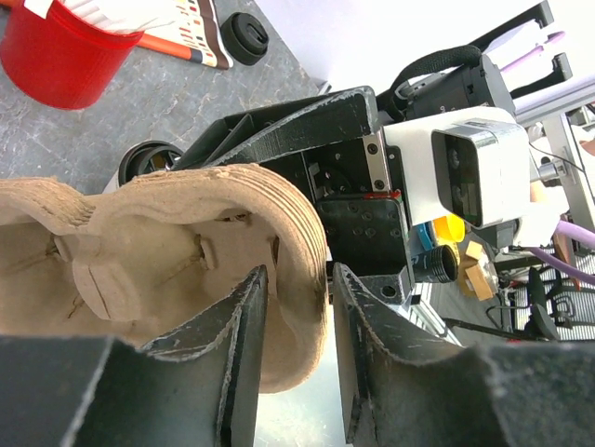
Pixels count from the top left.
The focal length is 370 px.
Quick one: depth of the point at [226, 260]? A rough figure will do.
about 18 cm
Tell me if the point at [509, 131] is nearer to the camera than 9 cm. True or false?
false
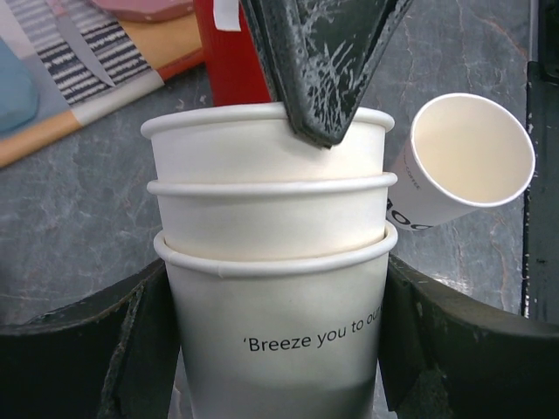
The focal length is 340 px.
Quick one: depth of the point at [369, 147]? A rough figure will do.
about 9 cm
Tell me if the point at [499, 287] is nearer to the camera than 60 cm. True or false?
true
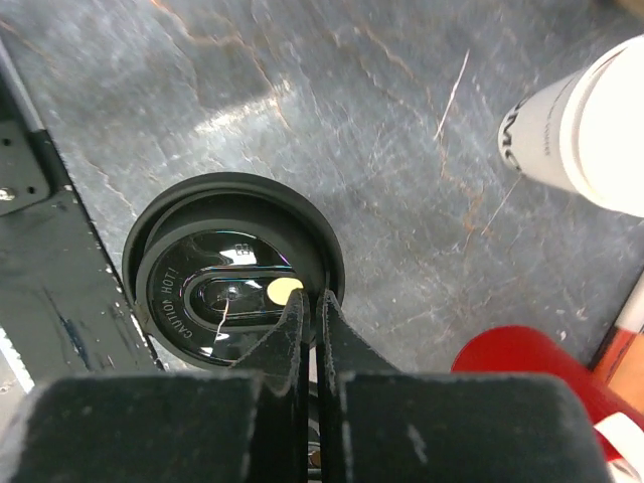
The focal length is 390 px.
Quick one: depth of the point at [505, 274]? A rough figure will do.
about 34 cm
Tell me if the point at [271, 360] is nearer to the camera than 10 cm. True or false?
true
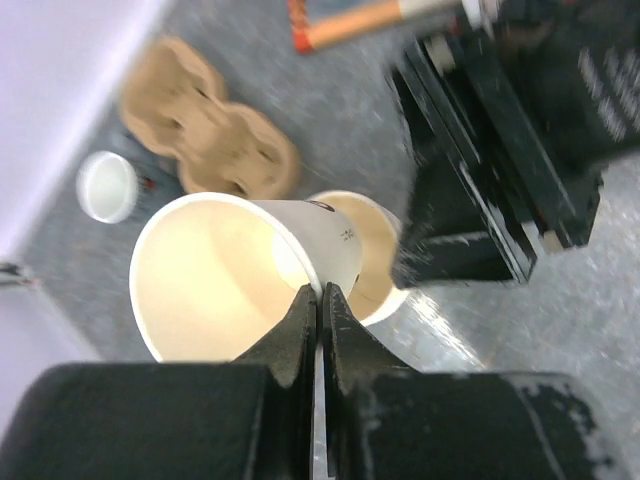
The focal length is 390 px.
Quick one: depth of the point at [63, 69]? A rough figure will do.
about 46 cm
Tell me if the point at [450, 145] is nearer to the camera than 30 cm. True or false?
true
